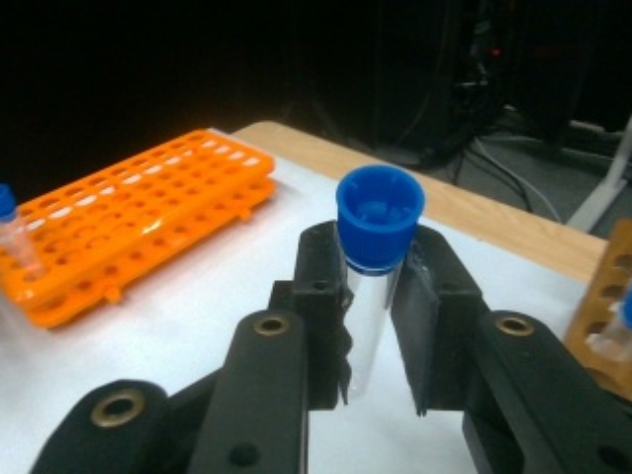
[request] How far is the spot at pixel 178,85 from me, looking through this camera?
[reply] 1.30 m
[request] Of the spot at pixel 78,378 and the spot at pixel 392,135, which is a longer way from the camera?
[reply] the spot at pixel 392,135
[request] Which one is more in the foreground, the spot at pixel 488,78 or the spot at pixel 439,76?
[reply] the spot at pixel 439,76
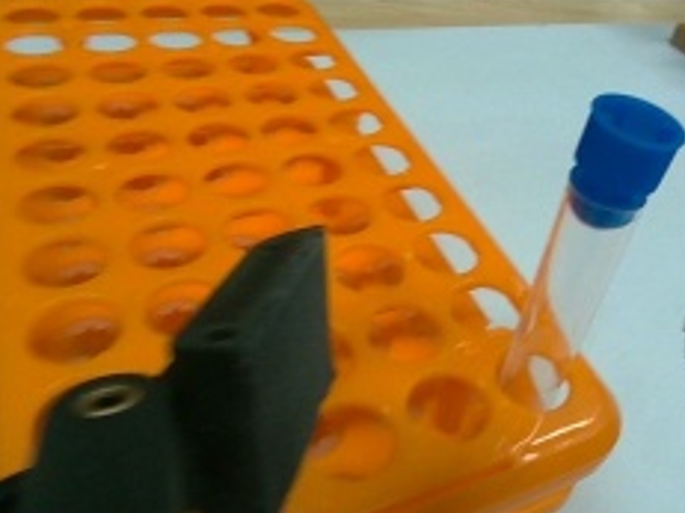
[request] How far is the spot at pixel 108,363 from me, looking through this camera?
[reply] 0.14 m
[request] Of the spot at pixel 381,223 and the spot at pixel 158,475, which is a longer way from the camera?
[reply] the spot at pixel 381,223
[request] Which one is more in the foreground, the spot at pixel 220,262 or the spot at pixel 656,265?
[reply] the spot at pixel 220,262
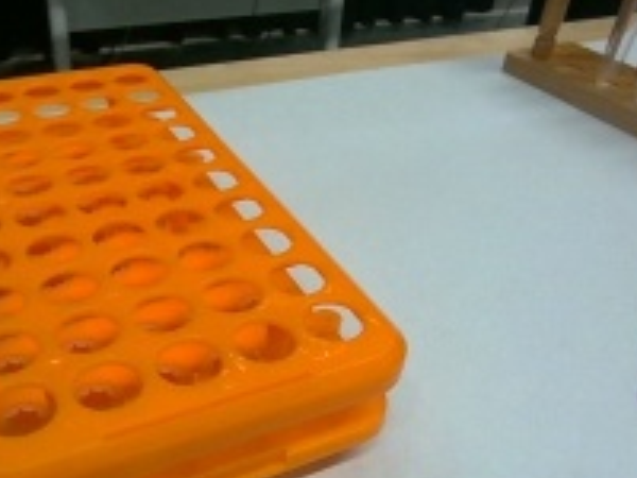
[request] How far is the spot at pixel 183,14 from me, looking through this camera?
[reply] 1.82 m
[request] Of the spot at pixel 262,43 and the spot at pixel 250,422, which is a longer way from the camera?
[reply] the spot at pixel 262,43
[request] Which one is more in the foreground, the spot at pixel 498,333 or the spot at pixel 549,205?
[reply] the spot at pixel 498,333
